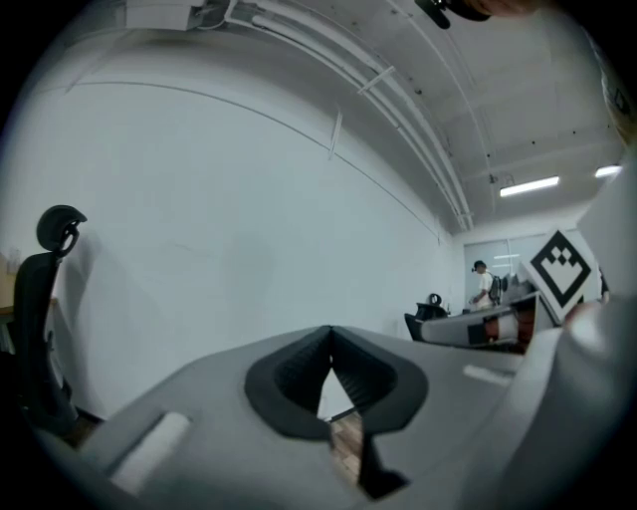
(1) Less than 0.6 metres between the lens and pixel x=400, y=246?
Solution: No.
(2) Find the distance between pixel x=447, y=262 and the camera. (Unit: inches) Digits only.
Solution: 101.5
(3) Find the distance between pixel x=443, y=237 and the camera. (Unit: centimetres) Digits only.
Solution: 252.8
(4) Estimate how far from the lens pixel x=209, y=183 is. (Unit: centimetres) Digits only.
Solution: 63.4
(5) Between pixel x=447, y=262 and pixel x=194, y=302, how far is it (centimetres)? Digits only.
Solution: 376.1
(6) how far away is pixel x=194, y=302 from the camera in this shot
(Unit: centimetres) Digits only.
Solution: 56.5
